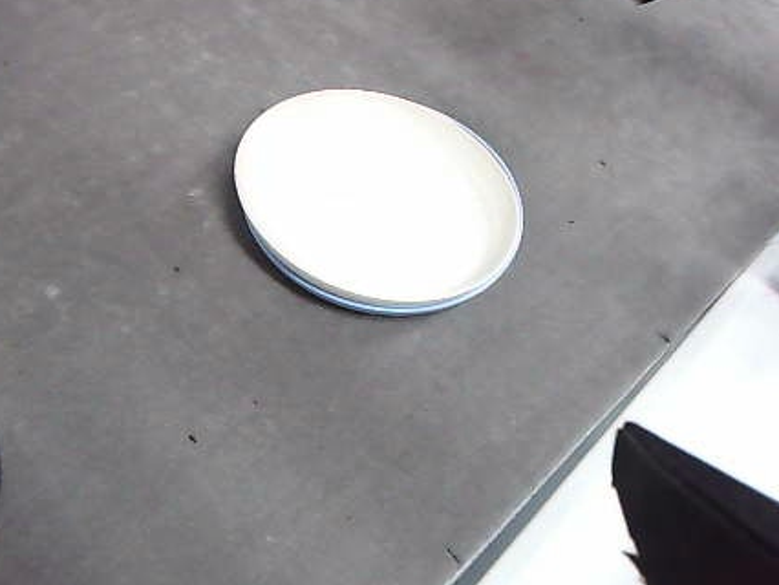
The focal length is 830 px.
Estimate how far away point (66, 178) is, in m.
0.588
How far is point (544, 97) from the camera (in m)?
0.701
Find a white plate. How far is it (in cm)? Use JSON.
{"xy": [379, 203], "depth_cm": 59.1}
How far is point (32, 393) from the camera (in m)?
0.484
